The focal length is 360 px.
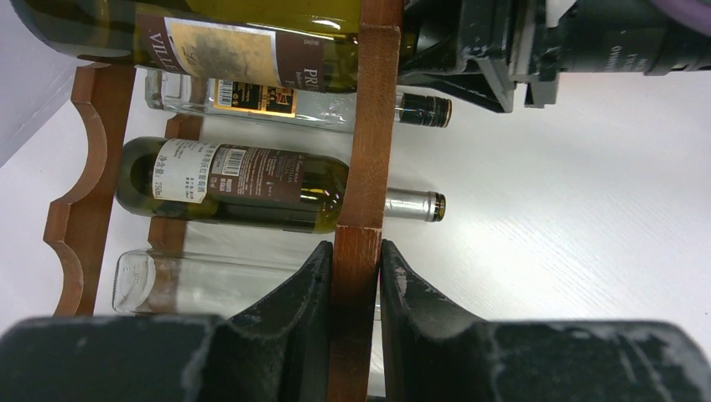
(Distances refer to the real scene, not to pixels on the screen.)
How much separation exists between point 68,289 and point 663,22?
36.0 centimetres

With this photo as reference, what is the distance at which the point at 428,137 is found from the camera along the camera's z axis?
0.384 meters

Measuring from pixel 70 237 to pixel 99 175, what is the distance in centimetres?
4.7

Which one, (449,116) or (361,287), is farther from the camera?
(449,116)

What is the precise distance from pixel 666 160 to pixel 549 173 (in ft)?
0.392

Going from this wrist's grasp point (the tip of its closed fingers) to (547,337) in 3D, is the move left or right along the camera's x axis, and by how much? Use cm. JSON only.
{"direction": "right", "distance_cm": 1.9}

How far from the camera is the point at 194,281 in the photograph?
0.337m

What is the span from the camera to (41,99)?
1.309 feet

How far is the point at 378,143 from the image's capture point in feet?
0.444

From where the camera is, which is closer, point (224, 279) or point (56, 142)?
point (224, 279)

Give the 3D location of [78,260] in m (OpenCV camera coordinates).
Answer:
(-0.193, 0.040, 0.245)

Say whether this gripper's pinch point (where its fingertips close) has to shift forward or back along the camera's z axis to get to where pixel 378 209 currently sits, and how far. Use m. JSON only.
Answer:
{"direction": "back", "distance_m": 0.022}

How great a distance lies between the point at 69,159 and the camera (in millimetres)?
399

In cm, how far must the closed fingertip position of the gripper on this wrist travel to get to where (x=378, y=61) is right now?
7.3

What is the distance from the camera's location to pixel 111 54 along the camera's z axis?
0.208 meters

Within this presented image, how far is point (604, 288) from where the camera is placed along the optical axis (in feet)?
1.178

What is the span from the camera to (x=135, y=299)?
0.309 metres

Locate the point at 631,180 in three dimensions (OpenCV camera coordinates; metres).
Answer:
(0.278, -0.022, 0.369)

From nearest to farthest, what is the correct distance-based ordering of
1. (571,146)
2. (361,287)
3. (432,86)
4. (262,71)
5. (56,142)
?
1. (361,287)
2. (262,71)
3. (432,86)
4. (571,146)
5. (56,142)

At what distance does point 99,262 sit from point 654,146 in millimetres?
515

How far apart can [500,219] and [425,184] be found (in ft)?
0.275

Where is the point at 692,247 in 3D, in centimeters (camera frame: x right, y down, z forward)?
(33.2, 4.6, 35.9)

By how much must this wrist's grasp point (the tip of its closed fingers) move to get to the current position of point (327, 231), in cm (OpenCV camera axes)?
(-2.9, 0.9, 18.4)

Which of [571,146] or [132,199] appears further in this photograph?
[571,146]

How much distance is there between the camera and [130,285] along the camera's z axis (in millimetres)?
309

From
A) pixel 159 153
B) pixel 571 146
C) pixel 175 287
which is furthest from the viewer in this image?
pixel 571 146

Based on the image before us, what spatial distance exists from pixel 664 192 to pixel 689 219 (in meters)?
0.035
